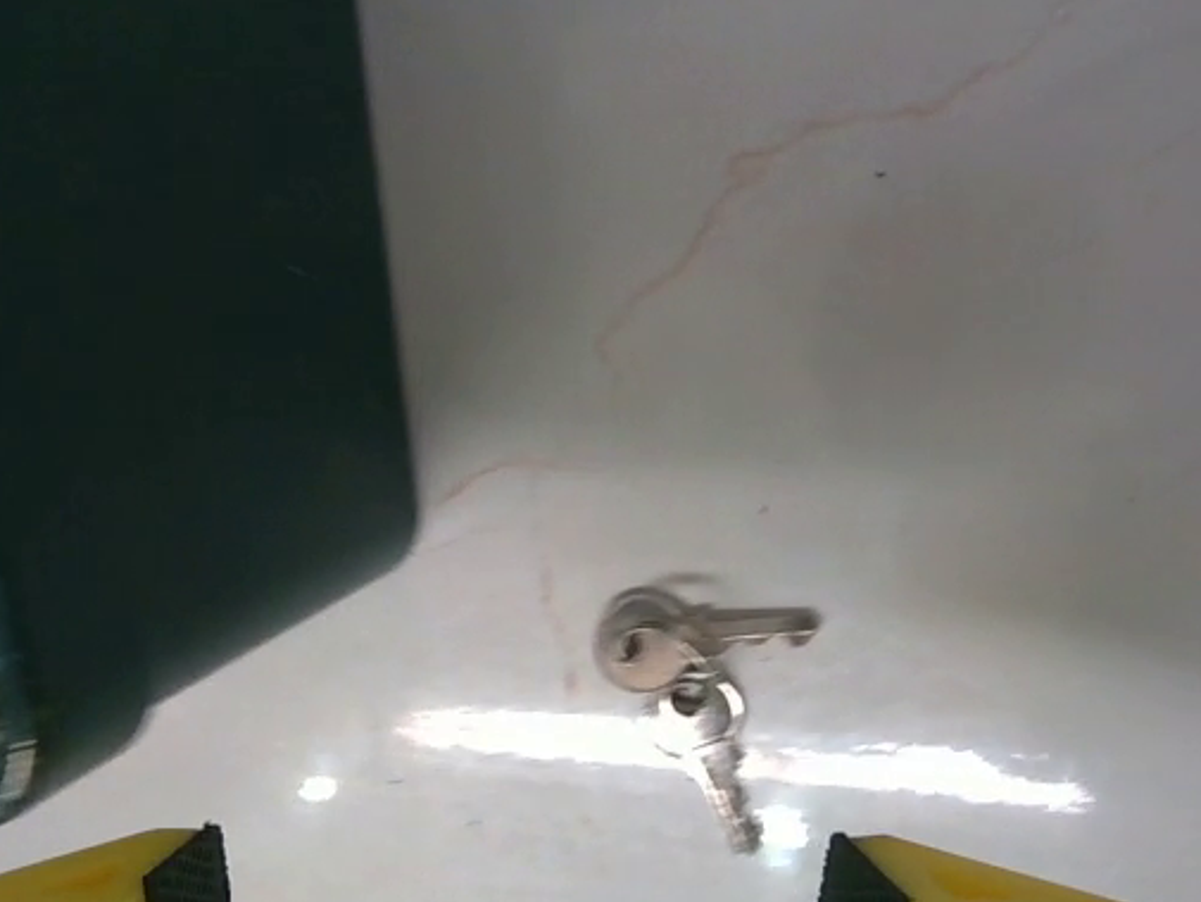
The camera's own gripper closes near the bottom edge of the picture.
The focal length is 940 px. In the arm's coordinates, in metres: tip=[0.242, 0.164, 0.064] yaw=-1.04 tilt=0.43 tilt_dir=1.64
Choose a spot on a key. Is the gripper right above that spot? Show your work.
Key: pixel (695, 662)
Going straight down, the gripper lands at: (650, 687)
Offset right in the picture ≈ 0.007 m
Offset up in the picture ≈ 0.005 m
Picture right, in the arm's axes = (cos(yaw), sin(yaw)) = (cos(-1.04), sin(-1.04)) = (0.506, -0.862)
Picture up, in the arm's axes = (-sin(yaw), cos(yaw)) = (0.862, 0.506)
Move = offset right * picture right + offset up * picture up = 0.007 * (0.506, -0.862) + 0.005 * (0.862, 0.506) = (0.008, -0.004) m
Goal = tip + move = (0.242, 0.164) + (0.008, -0.004) = (0.250, 0.160) m
Distance to move = sqrt(0.008^2 + (-0.004)^2) = 0.009 m
Lined up (within 0.02 m)? 0.009 < 0.02, so yes
